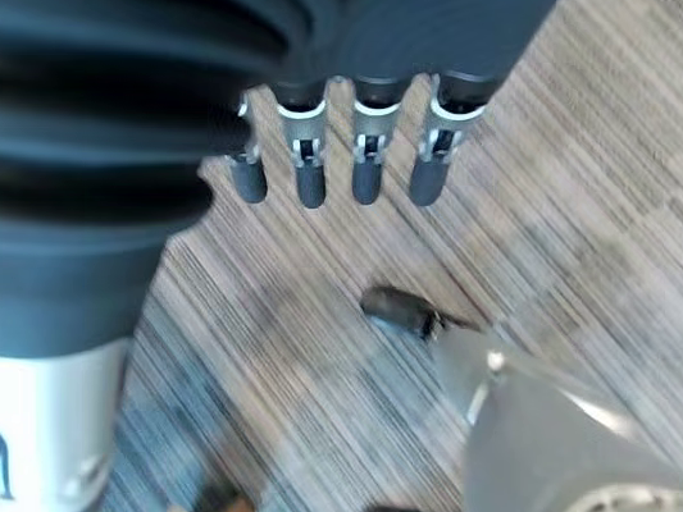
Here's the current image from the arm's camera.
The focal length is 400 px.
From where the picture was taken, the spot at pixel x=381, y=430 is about 65.1 cm away.
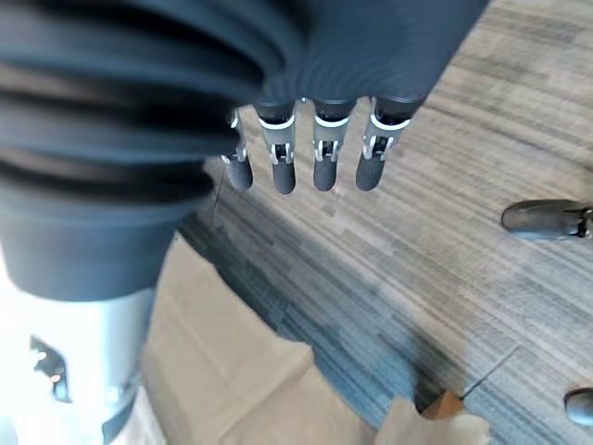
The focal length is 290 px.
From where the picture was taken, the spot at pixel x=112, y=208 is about 6.0 cm away.
